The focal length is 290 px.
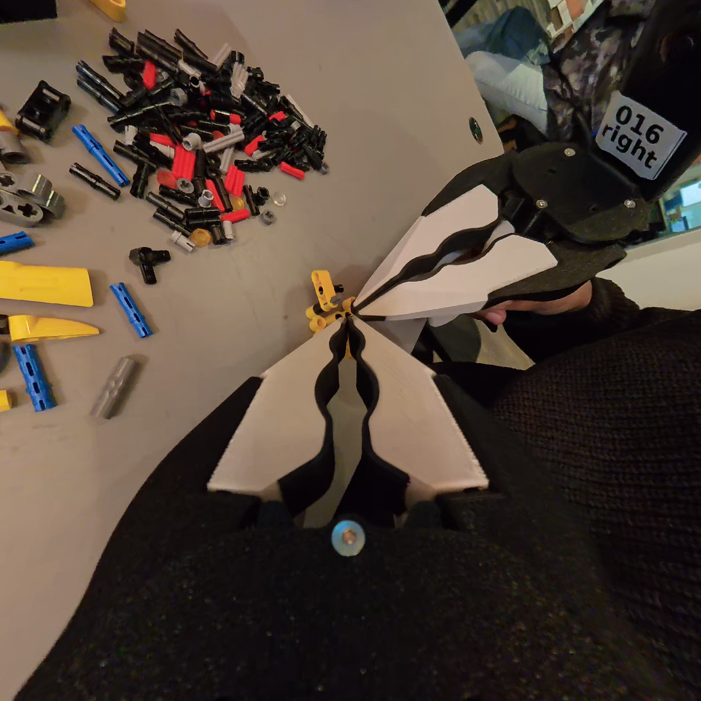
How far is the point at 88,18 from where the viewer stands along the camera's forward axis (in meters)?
0.13

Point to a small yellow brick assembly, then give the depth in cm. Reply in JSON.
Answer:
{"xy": [327, 303], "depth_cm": 16.9}

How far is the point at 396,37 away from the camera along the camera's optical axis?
0.30m

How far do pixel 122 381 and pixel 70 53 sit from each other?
0.467 feet

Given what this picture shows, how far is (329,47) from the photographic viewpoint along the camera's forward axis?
0.23 metres

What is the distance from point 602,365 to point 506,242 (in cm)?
11.2

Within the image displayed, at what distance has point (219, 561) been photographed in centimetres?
4.9

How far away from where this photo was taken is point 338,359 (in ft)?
0.41

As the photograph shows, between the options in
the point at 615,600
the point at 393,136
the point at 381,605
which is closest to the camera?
the point at 381,605

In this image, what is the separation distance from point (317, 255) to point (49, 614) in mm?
197

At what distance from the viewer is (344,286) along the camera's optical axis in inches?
8.09

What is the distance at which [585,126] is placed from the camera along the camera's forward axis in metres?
1.29

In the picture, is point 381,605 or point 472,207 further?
point 472,207

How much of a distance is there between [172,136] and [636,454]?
27.9cm

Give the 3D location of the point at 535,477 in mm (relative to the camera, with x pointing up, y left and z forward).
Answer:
(-28, -42, 66)

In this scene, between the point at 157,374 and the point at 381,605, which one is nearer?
the point at 381,605

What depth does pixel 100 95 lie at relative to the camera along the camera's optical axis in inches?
4.96

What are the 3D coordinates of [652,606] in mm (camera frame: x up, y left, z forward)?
(-102, -120, 117)
